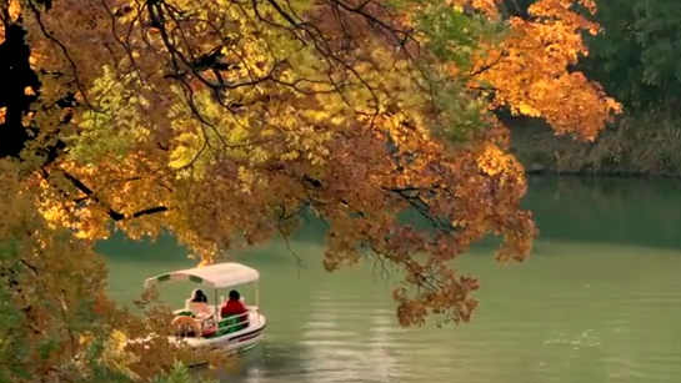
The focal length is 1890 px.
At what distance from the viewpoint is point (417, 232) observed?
60.0 ft

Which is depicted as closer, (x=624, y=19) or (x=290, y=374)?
(x=290, y=374)

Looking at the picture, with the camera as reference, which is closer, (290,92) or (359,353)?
(290,92)

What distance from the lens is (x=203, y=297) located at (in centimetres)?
3274

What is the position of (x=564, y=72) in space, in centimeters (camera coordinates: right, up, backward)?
(336, 178, -2817)

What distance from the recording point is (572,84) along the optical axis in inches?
1076

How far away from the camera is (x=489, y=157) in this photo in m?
23.6

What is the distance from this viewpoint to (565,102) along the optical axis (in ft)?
88.9

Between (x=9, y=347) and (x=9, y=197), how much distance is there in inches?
157

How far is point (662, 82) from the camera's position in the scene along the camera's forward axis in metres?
67.7

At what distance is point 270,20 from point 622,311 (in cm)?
2606

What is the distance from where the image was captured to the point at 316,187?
17.0 m

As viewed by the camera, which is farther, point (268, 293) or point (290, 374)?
point (268, 293)

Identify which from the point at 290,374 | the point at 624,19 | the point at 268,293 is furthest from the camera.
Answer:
the point at 624,19

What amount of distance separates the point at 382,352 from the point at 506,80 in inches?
247

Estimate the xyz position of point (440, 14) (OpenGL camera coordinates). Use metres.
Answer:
(0.64, 1.14, -12.05)

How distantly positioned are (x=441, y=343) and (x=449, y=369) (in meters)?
2.46

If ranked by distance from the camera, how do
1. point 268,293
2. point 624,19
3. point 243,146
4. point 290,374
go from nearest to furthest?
1. point 243,146
2. point 290,374
3. point 268,293
4. point 624,19

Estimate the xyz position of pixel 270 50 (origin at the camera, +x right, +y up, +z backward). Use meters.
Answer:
(-0.39, 0.80, -10.67)

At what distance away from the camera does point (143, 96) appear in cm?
1406

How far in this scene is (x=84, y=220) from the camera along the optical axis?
59.3 ft

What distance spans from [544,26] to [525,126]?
4537 centimetres

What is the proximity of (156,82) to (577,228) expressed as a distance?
35.9m
